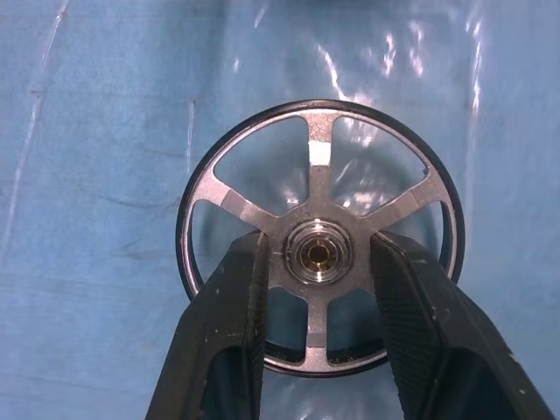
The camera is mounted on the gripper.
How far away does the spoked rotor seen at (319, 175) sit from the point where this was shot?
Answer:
approx. 10.6 centimetres
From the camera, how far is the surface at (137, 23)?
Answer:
approx. 14.2 centimetres
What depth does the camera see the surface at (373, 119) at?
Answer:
approx. 11.2 centimetres
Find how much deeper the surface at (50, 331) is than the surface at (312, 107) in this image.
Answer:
approx. 2.3 centimetres
